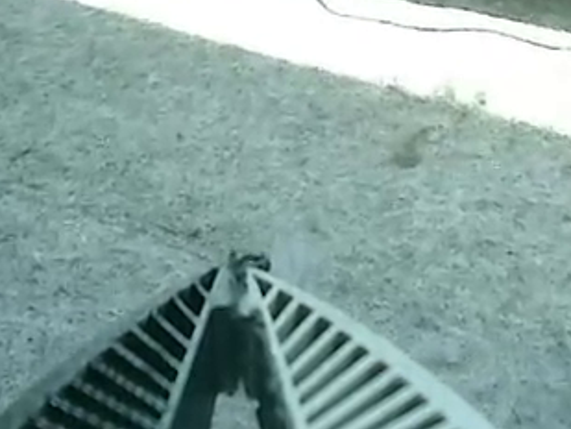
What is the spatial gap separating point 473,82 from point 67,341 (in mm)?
210

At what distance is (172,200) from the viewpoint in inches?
13.29

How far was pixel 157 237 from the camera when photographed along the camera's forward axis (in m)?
0.33

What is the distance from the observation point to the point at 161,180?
0.34 m

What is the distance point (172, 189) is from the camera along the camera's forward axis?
1.121ft

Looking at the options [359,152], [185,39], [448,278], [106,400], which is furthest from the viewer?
[185,39]

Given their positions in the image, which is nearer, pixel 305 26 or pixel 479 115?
pixel 479 115

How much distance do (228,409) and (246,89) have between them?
157mm

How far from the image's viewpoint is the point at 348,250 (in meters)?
0.32

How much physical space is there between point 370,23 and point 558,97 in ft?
0.32

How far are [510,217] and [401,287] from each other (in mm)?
56

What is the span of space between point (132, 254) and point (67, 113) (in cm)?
8.8

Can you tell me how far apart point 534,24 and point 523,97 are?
0.05 meters

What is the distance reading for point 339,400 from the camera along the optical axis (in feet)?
0.35

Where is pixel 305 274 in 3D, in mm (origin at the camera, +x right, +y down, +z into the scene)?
(8, 22, 313)

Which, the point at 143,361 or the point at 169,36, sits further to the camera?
the point at 169,36

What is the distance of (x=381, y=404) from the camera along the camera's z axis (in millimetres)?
104

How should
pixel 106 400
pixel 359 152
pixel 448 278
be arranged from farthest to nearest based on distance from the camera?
pixel 359 152 → pixel 448 278 → pixel 106 400

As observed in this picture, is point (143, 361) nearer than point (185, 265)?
Yes

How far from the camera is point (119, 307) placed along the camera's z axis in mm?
306

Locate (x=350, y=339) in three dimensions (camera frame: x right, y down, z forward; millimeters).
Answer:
(9, 17, 117)

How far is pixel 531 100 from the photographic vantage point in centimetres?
37.0

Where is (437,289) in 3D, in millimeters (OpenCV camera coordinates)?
(55, 27, 307)
